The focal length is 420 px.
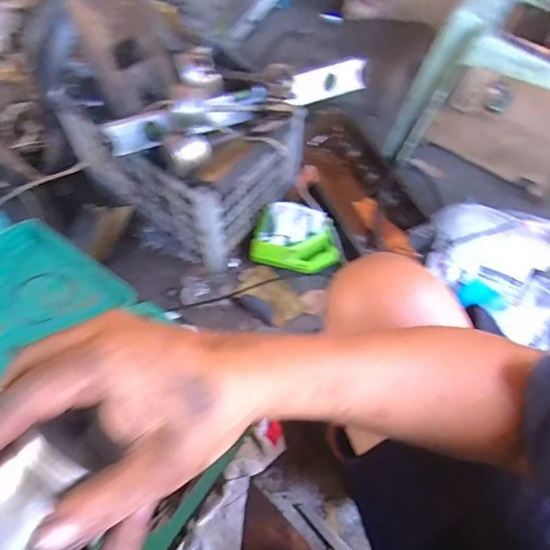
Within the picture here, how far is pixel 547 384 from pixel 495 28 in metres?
0.667

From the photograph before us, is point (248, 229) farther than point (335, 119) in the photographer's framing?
No

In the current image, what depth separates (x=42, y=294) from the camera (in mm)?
555

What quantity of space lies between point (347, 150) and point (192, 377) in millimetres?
963

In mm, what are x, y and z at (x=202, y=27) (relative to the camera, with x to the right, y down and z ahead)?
(-149, -507, 862)

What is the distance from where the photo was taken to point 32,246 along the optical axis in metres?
0.581

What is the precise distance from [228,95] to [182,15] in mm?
243

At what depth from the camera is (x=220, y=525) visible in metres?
0.698

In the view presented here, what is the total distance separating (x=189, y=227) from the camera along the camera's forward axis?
0.837 metres

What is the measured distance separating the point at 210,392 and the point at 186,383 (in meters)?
0.012

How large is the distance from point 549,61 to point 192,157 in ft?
1.941

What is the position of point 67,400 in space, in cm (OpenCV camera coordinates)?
(-9.3, 5.6, 18.9)

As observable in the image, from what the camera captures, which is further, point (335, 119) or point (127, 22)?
point (335, 119)

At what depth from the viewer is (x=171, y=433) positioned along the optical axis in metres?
0.188

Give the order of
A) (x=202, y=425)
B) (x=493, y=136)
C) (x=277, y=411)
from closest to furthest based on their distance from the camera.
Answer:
(x=202, y=425) < (x=277, y=411) < (x=493, y=136)

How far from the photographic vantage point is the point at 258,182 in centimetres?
86.1

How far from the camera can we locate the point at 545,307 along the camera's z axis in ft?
2.809

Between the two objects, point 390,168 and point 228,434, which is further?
point 390,168

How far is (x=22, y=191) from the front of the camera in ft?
2.848

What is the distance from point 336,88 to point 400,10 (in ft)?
1.677

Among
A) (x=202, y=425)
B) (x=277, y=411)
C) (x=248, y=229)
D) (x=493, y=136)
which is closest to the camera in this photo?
(x=202, y=425)

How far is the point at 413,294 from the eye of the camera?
1.201ft

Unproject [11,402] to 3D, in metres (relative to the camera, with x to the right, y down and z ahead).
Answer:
(-0.119, 0.058, 0.191)
